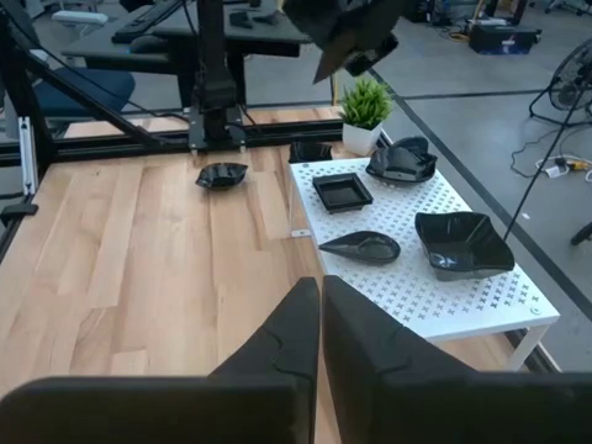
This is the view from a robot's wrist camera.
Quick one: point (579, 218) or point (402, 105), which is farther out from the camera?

point (402, 105)

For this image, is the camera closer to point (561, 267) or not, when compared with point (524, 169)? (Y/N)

Y

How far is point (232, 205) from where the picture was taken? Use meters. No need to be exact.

0.7 metres

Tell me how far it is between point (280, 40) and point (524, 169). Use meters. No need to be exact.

2.1 metres

